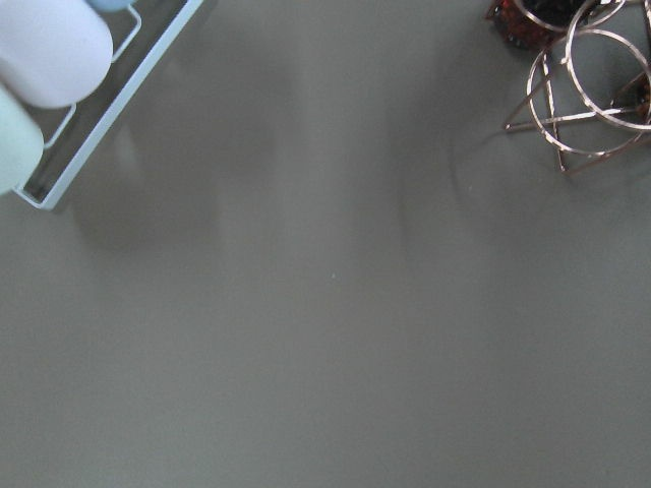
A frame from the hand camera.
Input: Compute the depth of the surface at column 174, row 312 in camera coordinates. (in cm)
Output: Roughly 39.1 cm
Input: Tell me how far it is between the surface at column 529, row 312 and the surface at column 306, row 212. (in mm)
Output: Roughly 195 mm
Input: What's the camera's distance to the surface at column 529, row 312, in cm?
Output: Roughly 37.6 cm
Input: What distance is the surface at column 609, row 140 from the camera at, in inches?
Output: Roughly 15.0 in
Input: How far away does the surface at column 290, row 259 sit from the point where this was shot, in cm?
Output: Roughly 38.8 cm
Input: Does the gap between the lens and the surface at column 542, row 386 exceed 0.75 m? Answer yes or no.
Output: No
